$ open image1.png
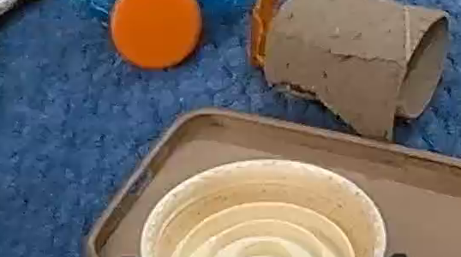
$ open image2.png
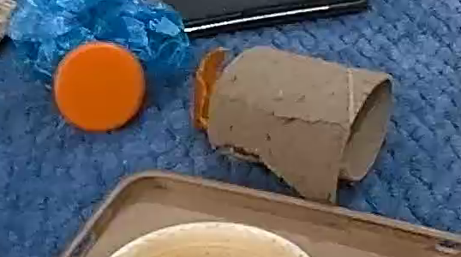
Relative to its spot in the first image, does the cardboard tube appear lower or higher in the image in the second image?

Lower.

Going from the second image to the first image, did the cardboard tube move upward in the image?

Yes.

